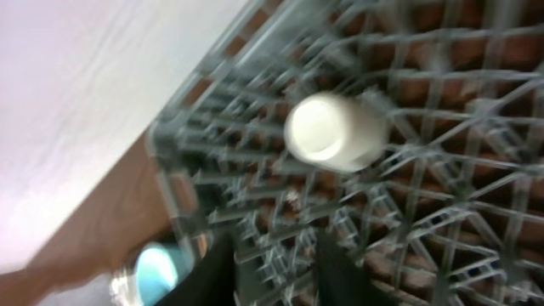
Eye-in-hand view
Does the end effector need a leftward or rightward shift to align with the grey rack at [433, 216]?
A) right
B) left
A
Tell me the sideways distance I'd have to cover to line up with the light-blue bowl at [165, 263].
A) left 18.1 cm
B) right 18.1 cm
A
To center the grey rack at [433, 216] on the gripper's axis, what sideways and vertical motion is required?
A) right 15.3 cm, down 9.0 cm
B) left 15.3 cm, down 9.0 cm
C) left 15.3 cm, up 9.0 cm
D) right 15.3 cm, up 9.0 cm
A
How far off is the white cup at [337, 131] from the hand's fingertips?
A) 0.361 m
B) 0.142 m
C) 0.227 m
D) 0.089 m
B
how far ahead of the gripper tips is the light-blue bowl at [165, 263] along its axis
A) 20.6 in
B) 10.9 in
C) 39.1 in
B
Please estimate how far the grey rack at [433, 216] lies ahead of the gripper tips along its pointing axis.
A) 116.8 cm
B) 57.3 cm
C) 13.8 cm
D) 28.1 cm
C
